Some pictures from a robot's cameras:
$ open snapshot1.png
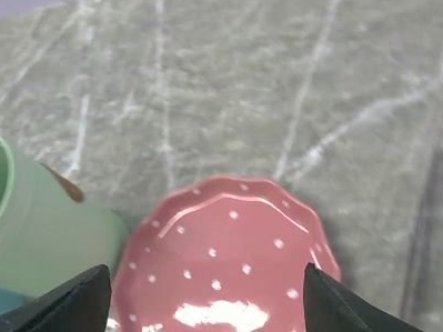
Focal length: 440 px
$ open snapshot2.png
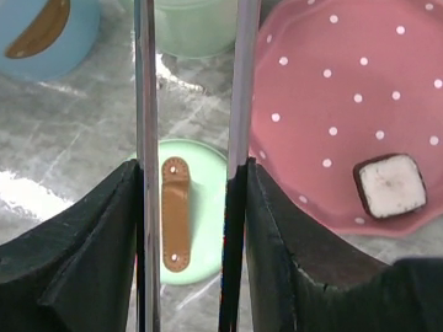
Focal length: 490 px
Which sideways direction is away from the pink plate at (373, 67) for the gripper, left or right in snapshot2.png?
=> Left.
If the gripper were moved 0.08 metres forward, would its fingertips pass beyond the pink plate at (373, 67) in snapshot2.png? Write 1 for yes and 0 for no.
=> 0
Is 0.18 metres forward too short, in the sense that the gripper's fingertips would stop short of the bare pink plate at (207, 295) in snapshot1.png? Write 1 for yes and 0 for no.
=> 0
